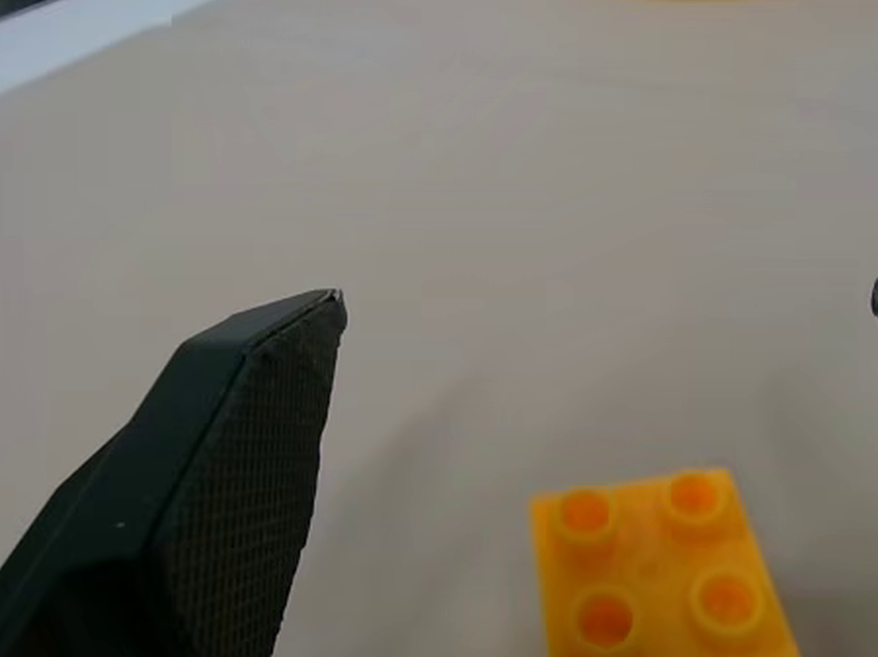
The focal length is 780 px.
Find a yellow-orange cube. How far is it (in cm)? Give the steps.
Location: (664, 599)
Opposite edges: (543, 627), (777, 597)
Apparent size = √((777 - 543)² + (627 - 597)²) = 236 px
Real size ≈ 3.3 cm
Depth = focal length · real size / apparent size = 780 · 3.3 / 236 = 10.9 cm
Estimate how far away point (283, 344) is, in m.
0.080
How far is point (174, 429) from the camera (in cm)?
6.4
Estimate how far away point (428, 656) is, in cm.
11.9
